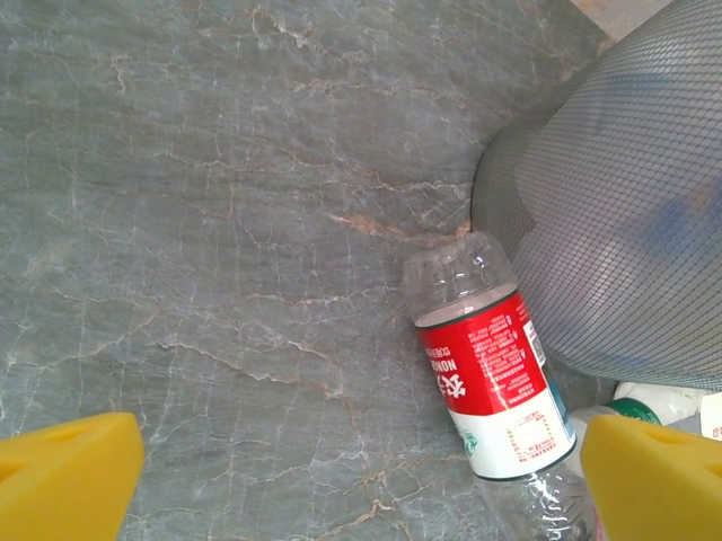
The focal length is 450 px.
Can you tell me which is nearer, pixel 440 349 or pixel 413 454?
pixel 440 349

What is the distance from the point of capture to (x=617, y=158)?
221mm

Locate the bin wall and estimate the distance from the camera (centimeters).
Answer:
[627,214], 21.5 centimeters

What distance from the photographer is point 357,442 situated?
0.817 feet

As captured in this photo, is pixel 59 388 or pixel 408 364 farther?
pixel 408 364

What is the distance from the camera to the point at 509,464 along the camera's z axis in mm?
230

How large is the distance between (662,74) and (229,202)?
0.224 meters

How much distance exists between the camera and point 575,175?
0.242 metres

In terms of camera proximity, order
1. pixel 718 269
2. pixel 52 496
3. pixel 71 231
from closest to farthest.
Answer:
pixel 52 496, pixel 718 269, pixel 71 231

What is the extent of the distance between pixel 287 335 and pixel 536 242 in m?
0.155

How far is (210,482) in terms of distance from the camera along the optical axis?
0.214 meters

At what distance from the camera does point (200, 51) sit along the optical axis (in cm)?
25.0

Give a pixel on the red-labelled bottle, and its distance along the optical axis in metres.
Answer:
(485, 375), 0.230 metres

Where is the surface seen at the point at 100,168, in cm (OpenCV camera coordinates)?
(-12.6, -5.1, 21.8)

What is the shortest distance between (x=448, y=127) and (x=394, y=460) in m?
0.227

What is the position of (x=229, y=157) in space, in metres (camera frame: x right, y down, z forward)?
(-0.070, -0.064, 0.247)

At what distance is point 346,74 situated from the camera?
0.290 metres

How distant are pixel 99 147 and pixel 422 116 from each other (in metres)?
0.202

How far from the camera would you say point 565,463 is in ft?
0.778
